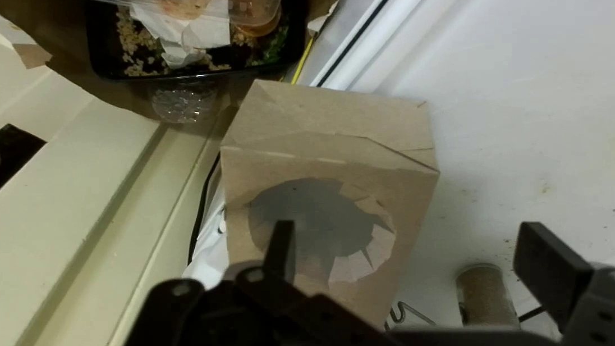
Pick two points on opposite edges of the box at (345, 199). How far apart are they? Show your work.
Real size ≈ 10.6 cm
Endpoints: (221, 165), (422, 221)
Apparent size = sqrt((422 - 221)^2 + (221 - 165)^2) = 209 px
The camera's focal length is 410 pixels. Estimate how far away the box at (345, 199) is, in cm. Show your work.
Distance from the camera = focal length * real size / apparent size = 410 * 10.6 / 209 = 20.8 cm
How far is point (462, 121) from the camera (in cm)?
26.1
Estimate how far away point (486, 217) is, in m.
0.312
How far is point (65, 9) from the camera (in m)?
0.406
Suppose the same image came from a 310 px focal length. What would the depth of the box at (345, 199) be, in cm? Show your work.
Distance from the camera = focal length * real size / apparent size = 310 * 10.6 / 209 = 15.7 cm
